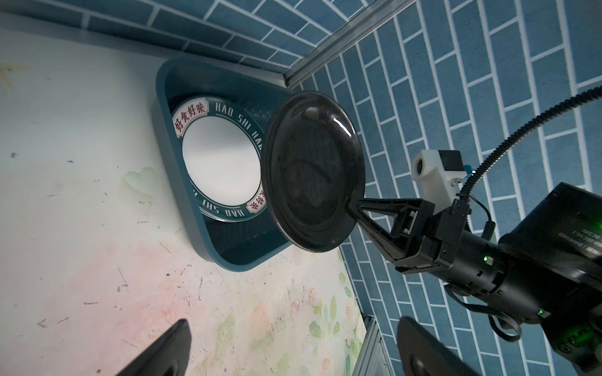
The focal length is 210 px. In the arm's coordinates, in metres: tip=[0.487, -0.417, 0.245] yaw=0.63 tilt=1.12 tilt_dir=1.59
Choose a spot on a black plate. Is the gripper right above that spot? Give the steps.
Black plate: pixel (312, 158)
Going straight down, the gripper lands at: (136, 301)
Error right in the image: about 0.068 m
Error up in the image: about 0.124 m
Image right, in the arm's axes = (cos(yaw), sin(yaw)) = (cos(0.63), sin(0.63)) = (0.808, 0.589)
Image up, in the arm's axes = (-sin(yaw), cos(yaw)) = (-0.589, 0.808)
Move = error right * image right + error up * image up = 0.068 * (0.808, 0.589) + 0.124 * (-0.589, 0.808) = (-0.018, 0.140) m
New position = tip + move = (0.487, -0.417) + (-0.018, 0.140) = (0.469, -0.277) m
Length of the move = sqrt((-0.018)^2 + 0.140^2) = 0.141 m
Lined up (within 0.02 m)? 0.141 >= 0.02, so no
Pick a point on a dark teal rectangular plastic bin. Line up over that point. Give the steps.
Dark teal rectangular plastic bin: pixel (239, 244)
Going straight down, the gripper lands at: (136, 301)
Error right in the image: about 0.119 m
Error up in the image: about 0.072 m
Image right, in the arm's axes = (cos(yaw), sin(yaw)) = (cos(0.63), sin(0.63)) = (0.808, 0.589)
Image up, in the arm's axes = (-sin(yaw), cos(yaw)) = (-0.589, 0.808)
Move = error right * image right + error up * image up = 0.119 * (0.808, 0.589) + 0.072 * (-0.589, 0.808) = (0.054, 0.128) m
New position = tip + move = (0.487, -0.417) + (0.054, 0.128) = (0.541, -0.289) m
Length of the move = sqrt(0.054^2 + 0.128^2) = 0.139 m
Lined up before the move (within 0.02 m)? 0.139 >= 0.02, so no
